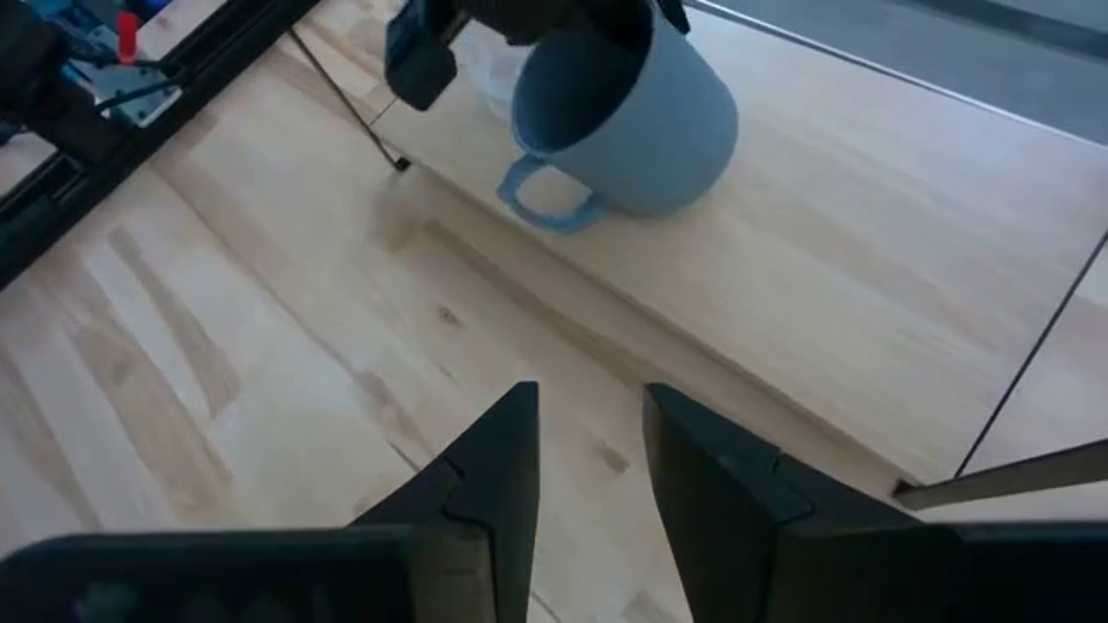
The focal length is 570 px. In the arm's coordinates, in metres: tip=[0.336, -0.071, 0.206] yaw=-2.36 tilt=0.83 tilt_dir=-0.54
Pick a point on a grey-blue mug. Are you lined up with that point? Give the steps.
Grey-blue mug: at (625, 115)
Going straight down, the gripper lands at: (681, 514)
Offset right in the picture ≈ -0.001 m
Offset up in the picture ≈ 0.143 m
Picture right, in the arm's axes = (cos(yaw), sin(yaw)) = (cos(-2.36), sin(-2.36)) = (-0.710, -0.704)
Picture up, in the arm's axes = (-sin(yaw), cos(yaw)) = (0.704, -0.710)
Move = offset right * picture right + offset up * picture up = -0.001 * (-0.710, -0.704) + 0.143 * (0.704, -0.710) = (0.101, -0.101) m
Goal = tip + move = (0.336, -0.071) + (0.101, -0.101) = (0.437, -0.172) m
Distance to move = sqrt(0.101^2 + (-0.101)^2) = 0.143 m
Lined up (within 0.02 m)? 0.143 >= 0.02, so no
